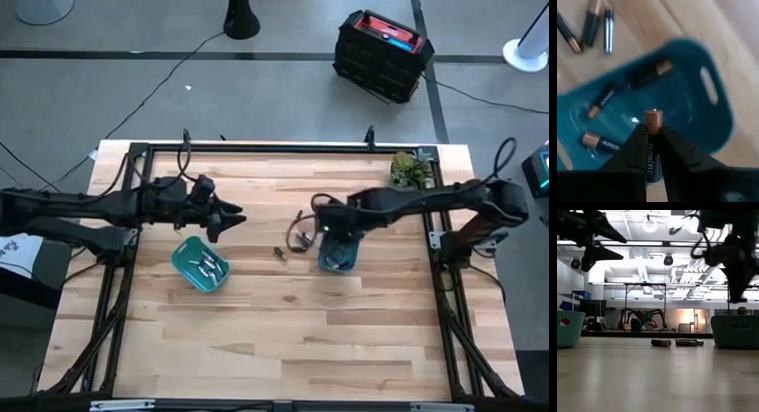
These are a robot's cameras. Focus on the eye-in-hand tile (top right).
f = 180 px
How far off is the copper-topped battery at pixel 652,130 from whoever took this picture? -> About 9.7 cm
